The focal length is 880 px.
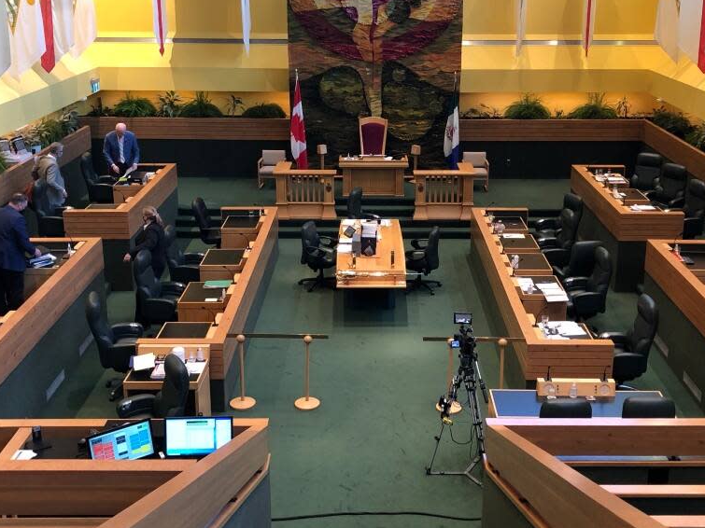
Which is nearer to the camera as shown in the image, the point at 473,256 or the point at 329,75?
the point at 473,256

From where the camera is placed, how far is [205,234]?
38.6 ft

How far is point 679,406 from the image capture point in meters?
8.19

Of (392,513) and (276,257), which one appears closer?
(392,513)

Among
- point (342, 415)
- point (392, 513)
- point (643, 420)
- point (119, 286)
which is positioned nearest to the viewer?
point (643, 420)

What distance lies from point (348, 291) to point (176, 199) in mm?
4175

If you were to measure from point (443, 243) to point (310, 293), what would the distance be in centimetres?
285

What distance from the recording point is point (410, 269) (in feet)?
35.9

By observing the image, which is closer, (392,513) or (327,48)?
(392,513)

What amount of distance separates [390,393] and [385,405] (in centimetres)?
26

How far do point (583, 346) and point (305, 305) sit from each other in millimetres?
4022

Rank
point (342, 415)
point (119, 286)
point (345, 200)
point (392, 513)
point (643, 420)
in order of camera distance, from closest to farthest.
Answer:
point (643, 420), point (392, 513), point (342, 415), point (119, 286), point (345, 200)

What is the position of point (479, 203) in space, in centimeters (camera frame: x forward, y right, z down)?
(1438, 208, -99)

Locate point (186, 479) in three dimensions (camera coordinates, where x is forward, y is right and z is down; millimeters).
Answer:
(3094, -573, 745)

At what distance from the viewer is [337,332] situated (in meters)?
9.80

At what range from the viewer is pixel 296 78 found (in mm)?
14815

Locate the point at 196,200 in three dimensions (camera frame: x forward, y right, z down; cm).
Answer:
(1183, -207, -86)

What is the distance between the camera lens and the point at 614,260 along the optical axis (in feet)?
36.6

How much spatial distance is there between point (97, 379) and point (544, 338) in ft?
14.2

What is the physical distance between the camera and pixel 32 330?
7866mm

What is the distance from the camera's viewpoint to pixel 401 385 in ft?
27.8

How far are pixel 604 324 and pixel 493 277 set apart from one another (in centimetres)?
140

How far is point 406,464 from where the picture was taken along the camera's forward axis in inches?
280
